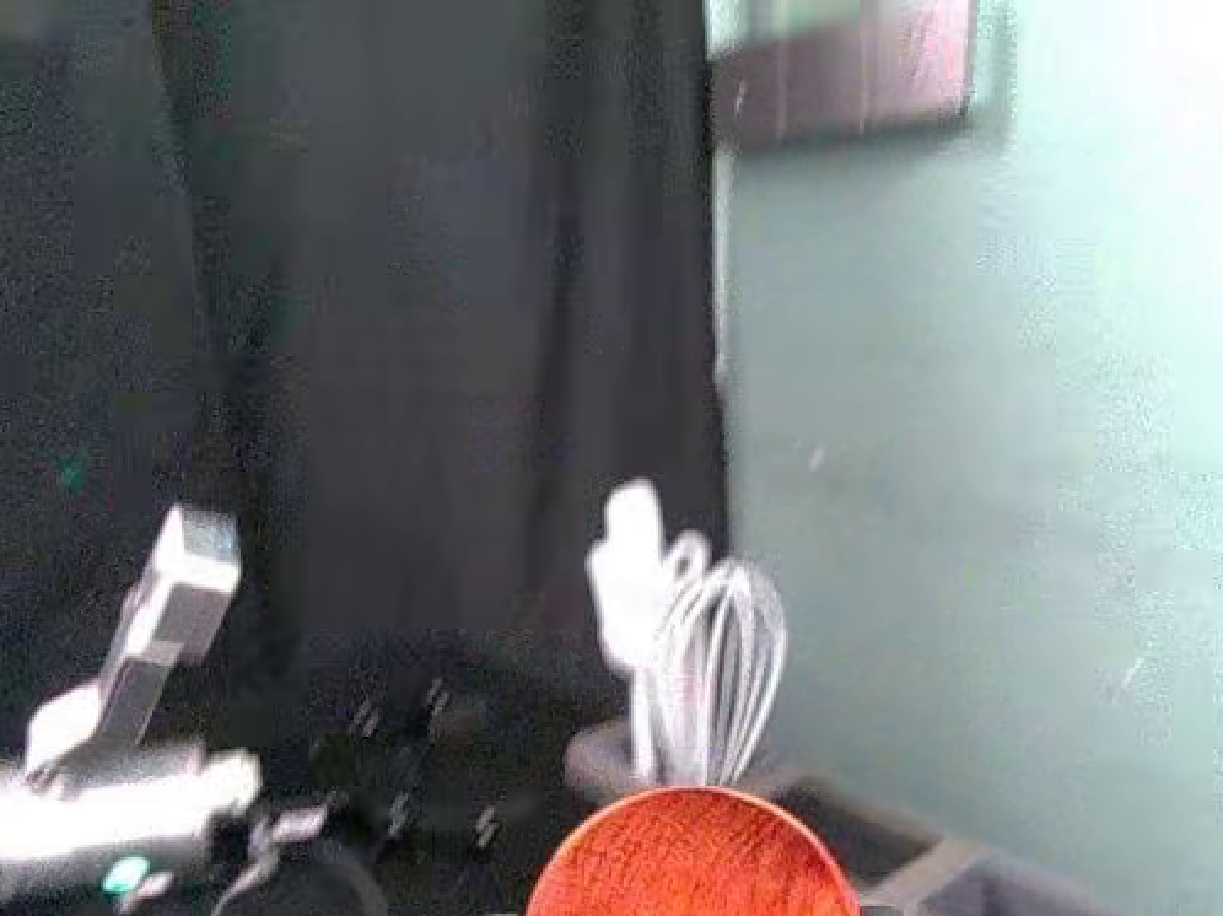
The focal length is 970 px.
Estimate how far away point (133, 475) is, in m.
0.77
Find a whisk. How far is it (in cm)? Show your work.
Location: (718, 652)
Endpoints: (652, 658), (776, 689)
Apparent size = √((776 − 652)² + (689 − 658)²) = 128 px
True size ≈ 4.9 cm
Depth = focal length × true size ÷ apparent size = 970 × 4.9 ÷ 128 = 37.1 cm
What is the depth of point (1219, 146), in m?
0.66
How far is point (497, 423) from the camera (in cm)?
94.9
